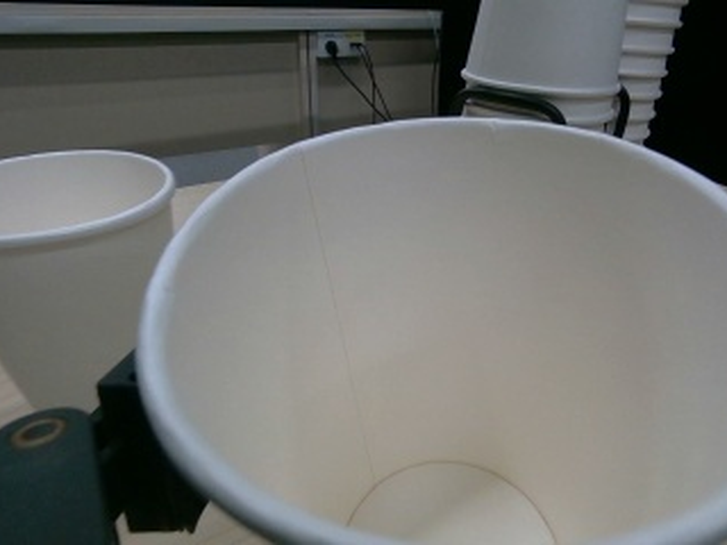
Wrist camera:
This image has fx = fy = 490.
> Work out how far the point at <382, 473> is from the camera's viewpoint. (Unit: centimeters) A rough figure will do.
16 cm
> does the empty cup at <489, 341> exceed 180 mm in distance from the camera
no
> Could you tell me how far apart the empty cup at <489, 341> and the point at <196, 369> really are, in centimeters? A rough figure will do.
9 cm
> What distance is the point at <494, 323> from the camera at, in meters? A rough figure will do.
0.13 m
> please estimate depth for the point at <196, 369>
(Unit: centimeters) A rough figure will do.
8 cm
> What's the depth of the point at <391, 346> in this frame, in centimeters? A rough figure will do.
14 cm
